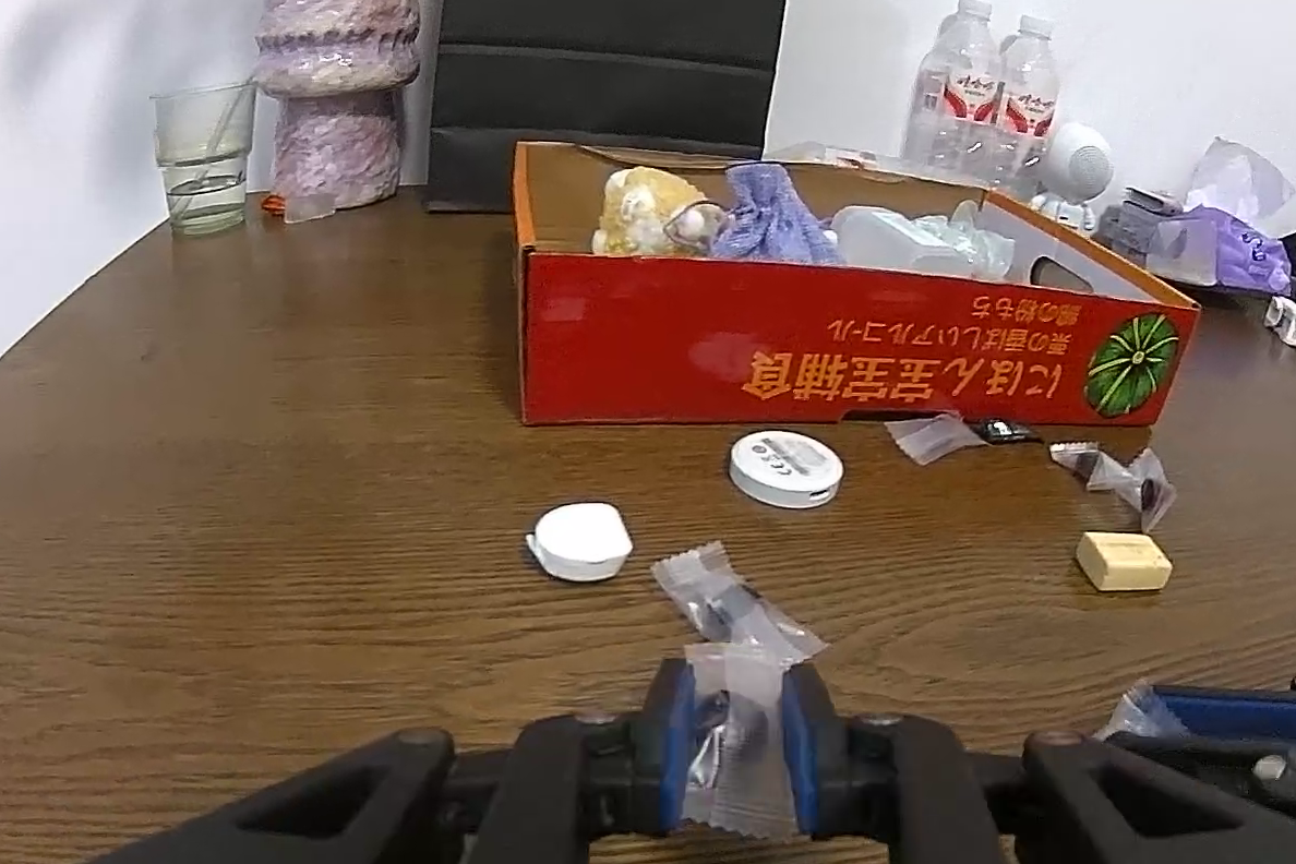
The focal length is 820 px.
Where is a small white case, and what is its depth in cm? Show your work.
Position in the image: (582, 540)
Edges: (527, 545), (631, 540)
Size in pixels = sqrt((631 - 527)**2 + (545 - 540)**2) = 104 px
Real size ~ 3.1 cm
Distance = focal length * real size / size in pixels = 820 * 3.1 / 104 = 24.4 cm
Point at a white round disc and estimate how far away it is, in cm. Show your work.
Position in the image: (787, 467)
Edges: (728, 462), (841, 478)
Size in pixels = sqrt((841 - 728)**2 + (478 - 462)**2) = 114 px
Real size ~ 4.1 cm
Distance = focal length * real size / size in pixels = 820 * 4.1 / 114 = 29.5 cm
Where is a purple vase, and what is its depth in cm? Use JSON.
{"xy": [339, 47], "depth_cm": 47.3}
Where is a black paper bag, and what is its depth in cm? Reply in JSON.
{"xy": [618, 3], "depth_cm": 51.9}
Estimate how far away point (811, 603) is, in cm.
24.7
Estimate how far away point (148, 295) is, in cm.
38.3
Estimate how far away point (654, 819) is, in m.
0.096
